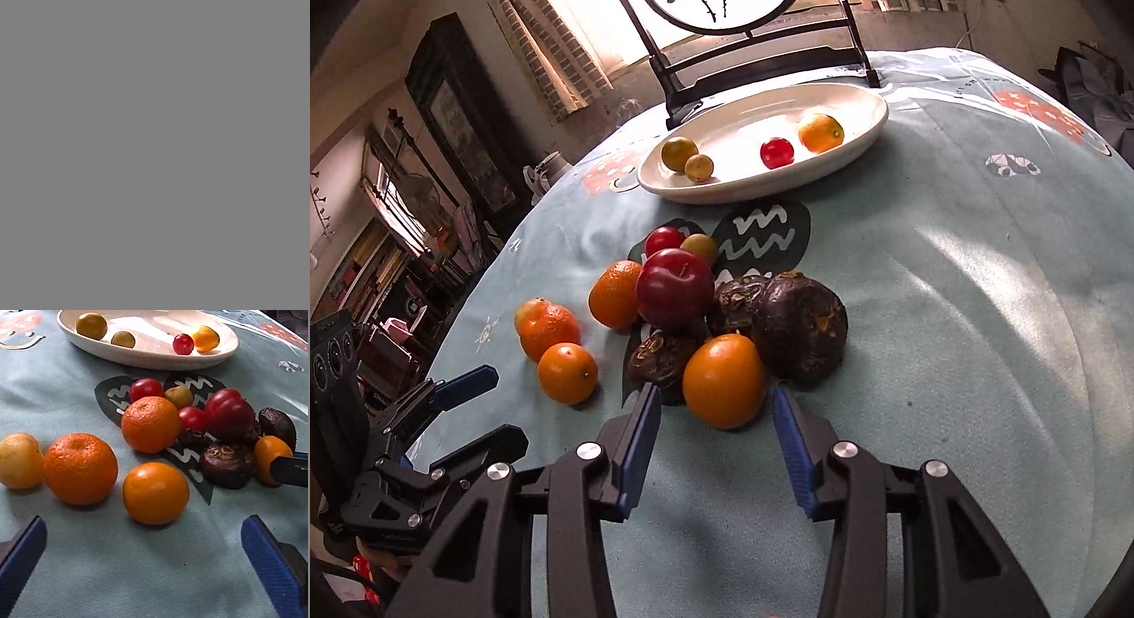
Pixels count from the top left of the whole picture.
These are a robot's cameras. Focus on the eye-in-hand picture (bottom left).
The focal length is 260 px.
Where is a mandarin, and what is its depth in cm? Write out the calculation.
Location: (156, 492)
Edges: (122, 493), (189, 493)
Size in pixels = 189 − 122 = 67 px
Physical size ≈ 4.0 cm
Depth = focal length × physical size ÷ size in pixels = 260 × 4.0 ÷ 67 = 15.5 cm
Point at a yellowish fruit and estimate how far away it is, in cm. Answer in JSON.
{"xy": [17, 461], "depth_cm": 14.2}
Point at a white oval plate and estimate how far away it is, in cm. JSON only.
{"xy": [211, 357], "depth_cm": 26.1}
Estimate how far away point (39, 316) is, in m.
0.371
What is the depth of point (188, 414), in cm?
20.4
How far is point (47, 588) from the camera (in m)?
0.118
